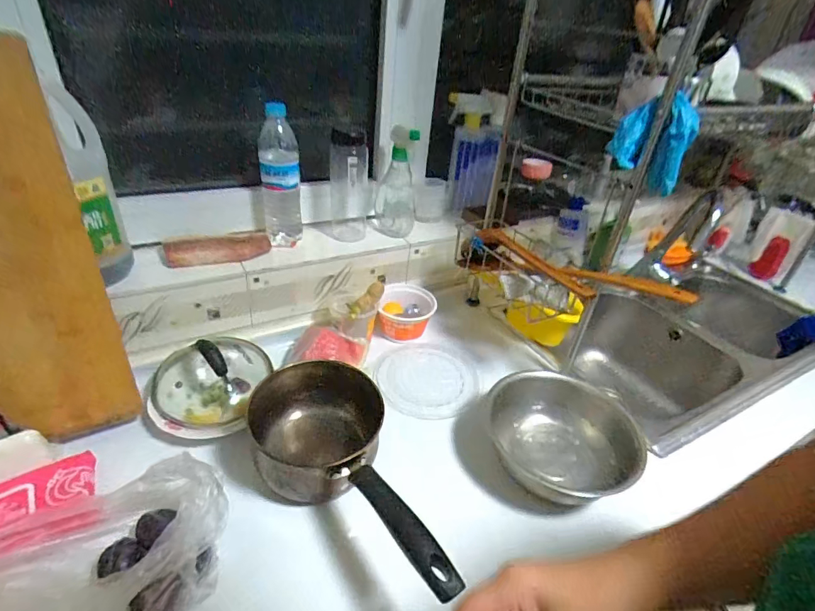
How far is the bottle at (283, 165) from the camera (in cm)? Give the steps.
Endpoints: (275, 101), (283, 247)
Actual span ≈ 24.7 cm
Apparent span = √((283 - 275)² + (247 - 101)²) = 146 px
Focal length ≈ 440 px
Depth = focal length × actual span / apparent span = 440 × 24.7 / 146 = 74.4 cm
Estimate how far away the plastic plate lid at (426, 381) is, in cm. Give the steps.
Endpoints: (374, 380), (479, 380)
Actual span ≈ 17.9 cm
Apparent span = 479 - 374 = 105 px
Depth = focal length × actual span / apparent span = 440 × 17.9 / 105 = 75.0 cm
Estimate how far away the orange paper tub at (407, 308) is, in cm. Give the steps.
Endpoints: (378, 312), (435, 312)
Actual span ≈ 11.1 cm
Apparent span = 435 - 378 = 57 px
Depth = focal length × actual span / apparent span = 440 × 11.1 / 57 = 85.7 cm
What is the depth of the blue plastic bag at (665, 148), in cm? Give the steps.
Endpoints: (692, 105), (647, 188)
Actual span ≈ 11.8 cm
Apparent span = √((692 - 647)² + (188 - 105)²) = 94 px
Depth = focal length × actual span / apparent span = 440 × 11.8 / 94 = 55.2 cm
